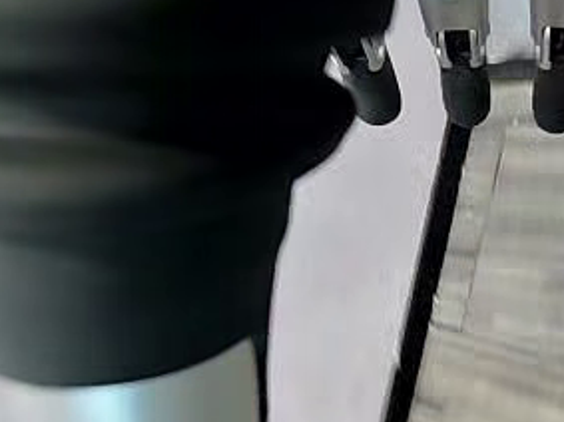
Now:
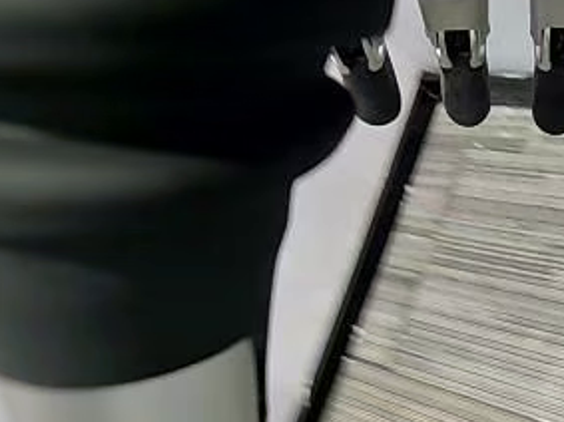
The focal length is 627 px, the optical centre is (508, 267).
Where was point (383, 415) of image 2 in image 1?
[460, 370]
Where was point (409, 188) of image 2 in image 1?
[464, 167]
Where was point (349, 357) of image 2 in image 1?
[430, 322]
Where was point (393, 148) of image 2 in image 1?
[443, 132]
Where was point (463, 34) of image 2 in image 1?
on the gripper
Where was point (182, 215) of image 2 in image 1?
on the gripper
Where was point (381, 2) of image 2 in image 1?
on the gripper
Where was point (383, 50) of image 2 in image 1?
on the gripper
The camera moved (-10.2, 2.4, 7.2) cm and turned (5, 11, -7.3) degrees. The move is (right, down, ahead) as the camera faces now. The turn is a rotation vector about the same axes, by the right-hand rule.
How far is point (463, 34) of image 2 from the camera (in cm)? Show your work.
Match in image 1: it moves with the camera, so can't triangulate
Estimated depth ≈ 15.8 cm
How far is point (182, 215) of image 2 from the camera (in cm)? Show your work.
Match in image 1: it moves with the camera, so can't triangulate
Estimated depth ≈ 6.5 cm
